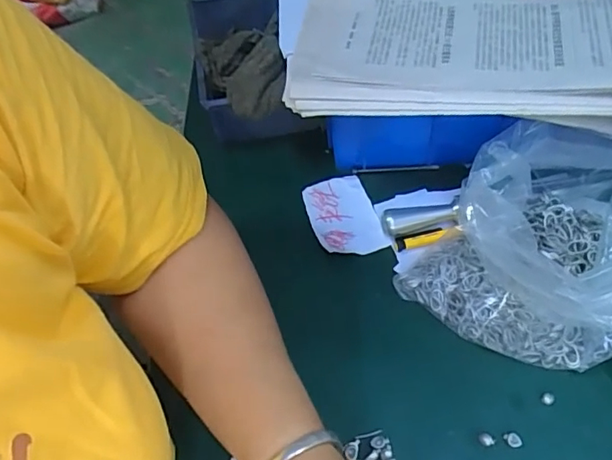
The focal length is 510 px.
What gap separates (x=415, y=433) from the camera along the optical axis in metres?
0.318

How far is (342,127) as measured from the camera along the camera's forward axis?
42.0 cm

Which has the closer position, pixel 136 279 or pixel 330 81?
pixel 136 279

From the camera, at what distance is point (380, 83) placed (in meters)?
0.346

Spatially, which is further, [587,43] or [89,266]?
[587,43]

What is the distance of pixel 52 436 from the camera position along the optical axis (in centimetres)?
18.5

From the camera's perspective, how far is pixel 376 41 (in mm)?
375

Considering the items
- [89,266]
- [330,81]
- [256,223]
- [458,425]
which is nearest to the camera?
[89,266]

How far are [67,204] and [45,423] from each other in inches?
3.22

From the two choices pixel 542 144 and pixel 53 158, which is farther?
pixel 542 144

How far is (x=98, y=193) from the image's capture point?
22.8cm

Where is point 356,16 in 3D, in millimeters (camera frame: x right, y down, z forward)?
(40, -161, 397)

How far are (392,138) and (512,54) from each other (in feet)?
0.378

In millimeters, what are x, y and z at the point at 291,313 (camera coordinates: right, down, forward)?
(-10, 61, 370)

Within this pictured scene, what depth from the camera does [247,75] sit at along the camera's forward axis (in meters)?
0.423

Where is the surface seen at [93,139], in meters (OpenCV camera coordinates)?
(-0.088, -0.037, 0.230)

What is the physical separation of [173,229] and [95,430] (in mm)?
113

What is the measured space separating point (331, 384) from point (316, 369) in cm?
1.5

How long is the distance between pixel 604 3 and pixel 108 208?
13.96 inches

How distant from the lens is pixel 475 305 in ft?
1.135

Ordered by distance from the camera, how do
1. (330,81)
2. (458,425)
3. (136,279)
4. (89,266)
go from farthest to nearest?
(330,81)
(458,425)
(136,279)
(89,266)

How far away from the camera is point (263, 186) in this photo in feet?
1.454

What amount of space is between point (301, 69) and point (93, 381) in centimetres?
25.1
